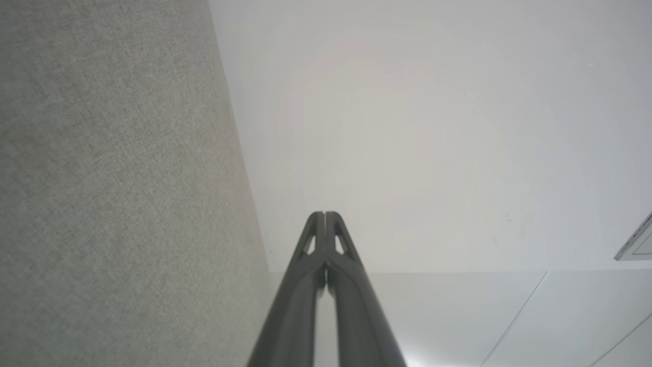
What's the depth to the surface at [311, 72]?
It's 49.0 cm away.
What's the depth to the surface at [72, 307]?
It's 13.3 cm away.
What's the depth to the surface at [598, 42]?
It's 43.4 cm away.
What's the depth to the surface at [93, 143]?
It's 14.3 cm away.
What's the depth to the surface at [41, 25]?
It's 11.3 cm away.
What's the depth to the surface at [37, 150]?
It's 11.5 cm away.
